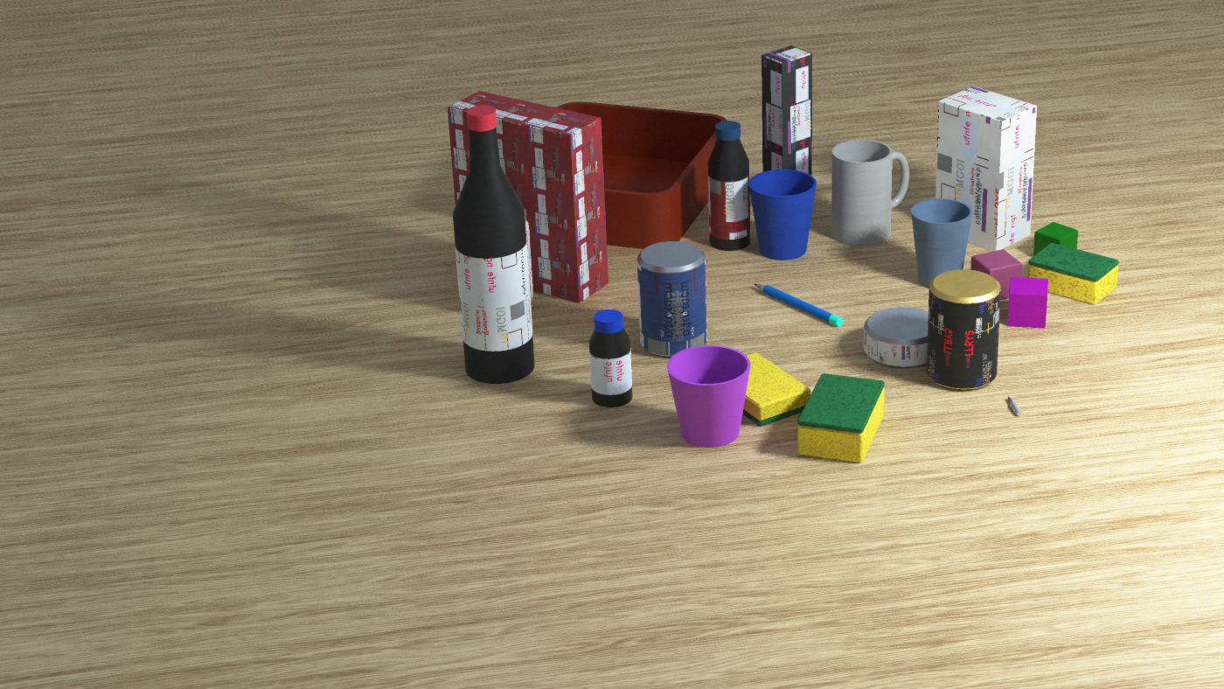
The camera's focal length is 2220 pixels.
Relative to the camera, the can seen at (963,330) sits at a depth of 2.3 m.
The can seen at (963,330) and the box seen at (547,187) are 0.5 m apart.
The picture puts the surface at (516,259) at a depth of 2.3 m.
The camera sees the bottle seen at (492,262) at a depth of 2.3 m.
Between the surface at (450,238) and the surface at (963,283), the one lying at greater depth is the surface at (450,238).
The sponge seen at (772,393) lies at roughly 2.3 m from the camera.
